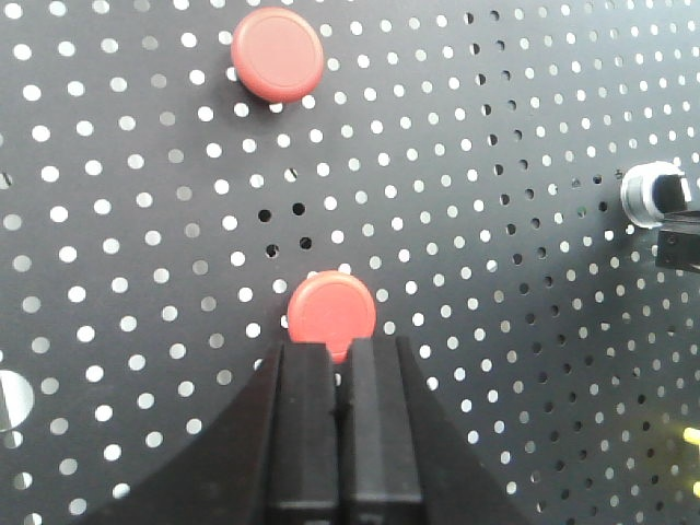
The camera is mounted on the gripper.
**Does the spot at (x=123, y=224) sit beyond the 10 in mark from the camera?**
no

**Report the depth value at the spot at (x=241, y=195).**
Looking through the camera, the spot at (x=241, y=195) is about 8.9 in away.

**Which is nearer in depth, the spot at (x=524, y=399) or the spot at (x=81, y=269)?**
Of the two, the spot at (x=524, y=399) and the spot at (x=81, y=269), the one nearest the camera is the spot at (x=81, y=269).

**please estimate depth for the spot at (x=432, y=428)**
Seen from the camera, the spot at (x=432, y=428) lies at a depth of 3.4 in.

